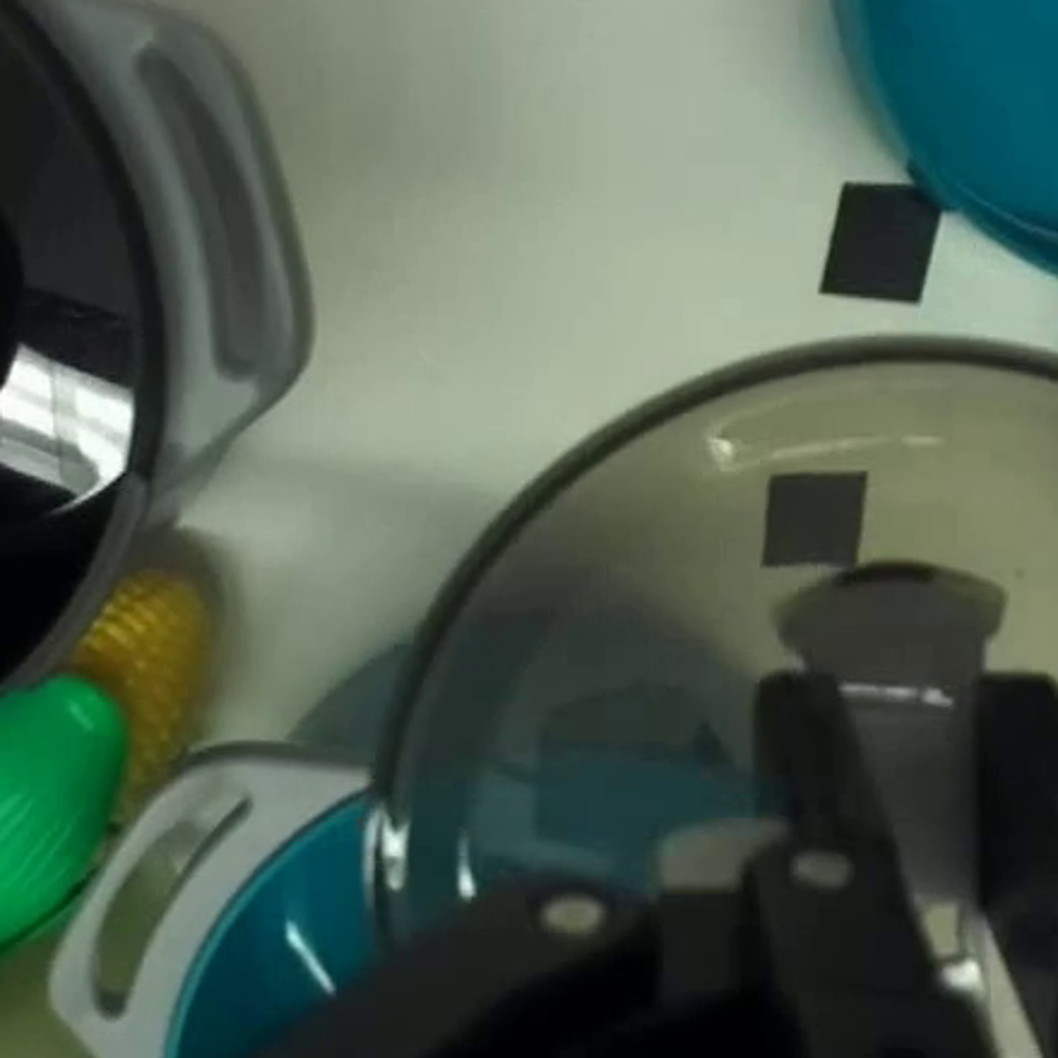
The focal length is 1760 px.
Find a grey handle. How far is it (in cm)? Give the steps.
Pixel: (251, 792)
Opposite edges: (89, 1049), (285, 747)
Span in the image = sqrt((285 - 89)^2 + (1049 - 747)^2) = 360 px
Physical span: about 4.8 cm
Depth = focal length * physical span / span in the image = 1760 * 4.8 / 360 = 23.5 cm
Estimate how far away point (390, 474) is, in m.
0.308
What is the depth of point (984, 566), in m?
0.180
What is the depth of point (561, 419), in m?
0.307
